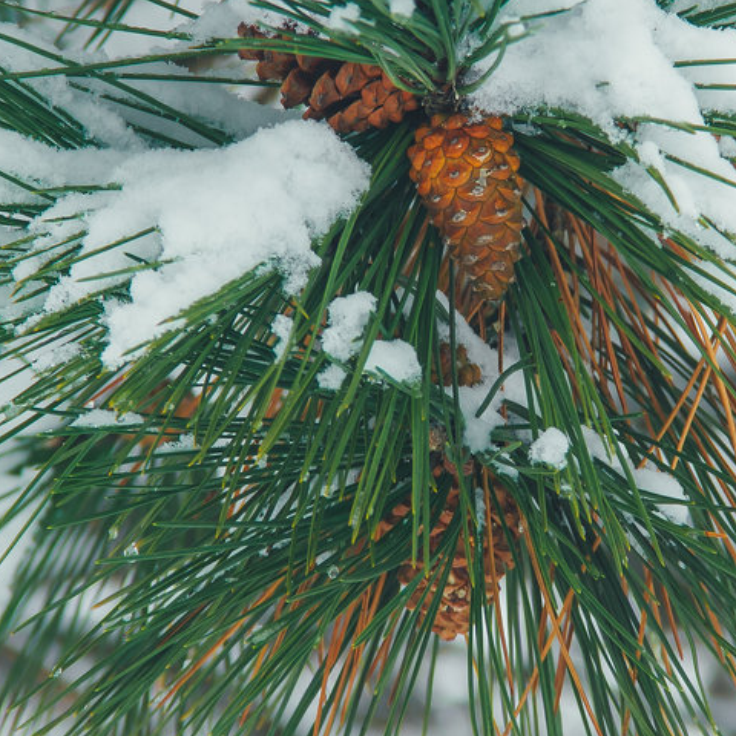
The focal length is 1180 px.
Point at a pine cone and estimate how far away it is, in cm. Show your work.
Pixel: (471, 200)
Edge pixels: (453, 114), (489, 304)
Apparent span = √((489 − 453)² + (304 − 114)²) = 193 px
Actual span ≈ 5.2 cm
Distance from the camera = focal length × actual span / apparent span = 1180 × 5.2 / 193 = 31.8 cm
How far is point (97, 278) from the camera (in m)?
0.31
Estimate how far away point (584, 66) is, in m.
0.30
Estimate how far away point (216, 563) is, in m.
0.37
